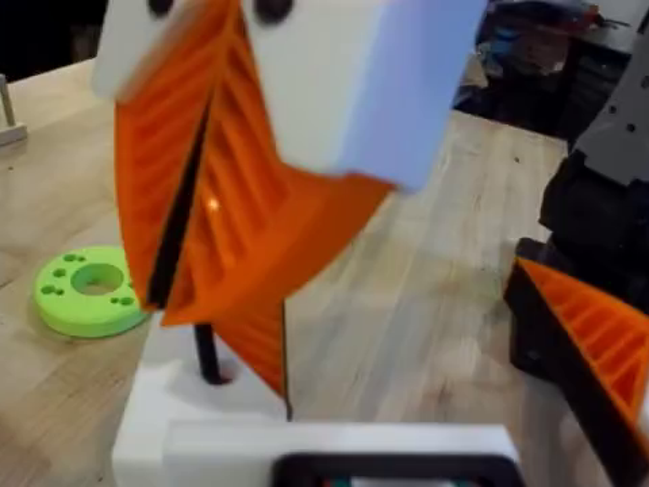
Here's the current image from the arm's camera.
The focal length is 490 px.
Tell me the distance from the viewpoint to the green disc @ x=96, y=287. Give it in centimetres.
37.9 cm, roughly.
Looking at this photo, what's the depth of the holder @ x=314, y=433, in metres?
0.082 m.
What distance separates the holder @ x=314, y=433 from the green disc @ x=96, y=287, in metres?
About 0.348 m.
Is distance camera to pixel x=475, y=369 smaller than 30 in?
yep
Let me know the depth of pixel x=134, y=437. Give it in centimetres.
About 8.8 cm from the camera.
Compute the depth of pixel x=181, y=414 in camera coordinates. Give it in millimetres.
It's 94 mm away.
